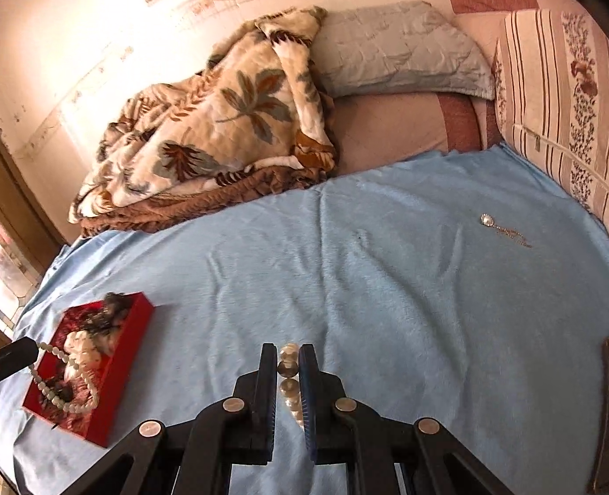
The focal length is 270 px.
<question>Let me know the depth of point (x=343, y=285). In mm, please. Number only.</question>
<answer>307</answer>
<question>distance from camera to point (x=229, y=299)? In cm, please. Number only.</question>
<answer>33.9</answer>
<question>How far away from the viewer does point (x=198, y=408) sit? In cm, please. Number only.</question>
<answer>22.3</answer>
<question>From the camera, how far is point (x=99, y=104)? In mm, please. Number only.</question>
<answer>680</answer>
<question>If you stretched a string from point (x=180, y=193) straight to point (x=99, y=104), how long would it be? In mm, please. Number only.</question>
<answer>647</answer>
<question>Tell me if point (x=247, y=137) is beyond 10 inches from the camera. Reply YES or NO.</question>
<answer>YES</answer>
